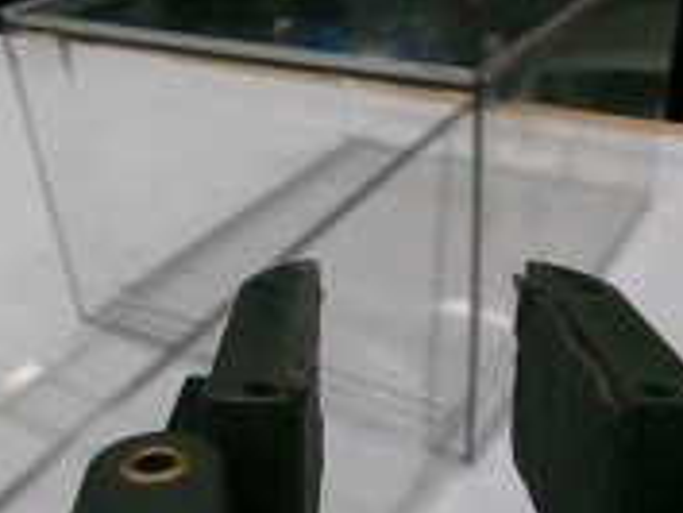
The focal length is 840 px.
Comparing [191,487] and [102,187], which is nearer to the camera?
[191,487]

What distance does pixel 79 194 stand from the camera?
0.911ft

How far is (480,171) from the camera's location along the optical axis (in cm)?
20.0

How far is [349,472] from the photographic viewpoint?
0.240m

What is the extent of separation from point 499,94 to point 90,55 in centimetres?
12.3

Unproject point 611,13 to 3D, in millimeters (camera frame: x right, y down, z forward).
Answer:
(80, -72, 251)

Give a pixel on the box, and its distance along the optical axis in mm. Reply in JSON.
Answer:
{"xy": [306, 90], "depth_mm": 219}

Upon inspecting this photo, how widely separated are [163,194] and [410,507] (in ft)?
0.402

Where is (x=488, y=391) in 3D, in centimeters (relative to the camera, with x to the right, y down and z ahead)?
(4.4, 4.0, 24.8)

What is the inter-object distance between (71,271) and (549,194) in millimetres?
166

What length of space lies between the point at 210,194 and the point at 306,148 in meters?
0.044

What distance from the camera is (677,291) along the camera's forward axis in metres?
0.311

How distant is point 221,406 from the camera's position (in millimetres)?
74

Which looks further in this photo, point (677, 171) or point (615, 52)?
point (677, 171)

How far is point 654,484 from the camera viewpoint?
0.238 feet

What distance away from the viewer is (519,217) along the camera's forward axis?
227mm

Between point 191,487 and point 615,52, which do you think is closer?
point 191,487

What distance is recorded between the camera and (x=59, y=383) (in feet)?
0.929
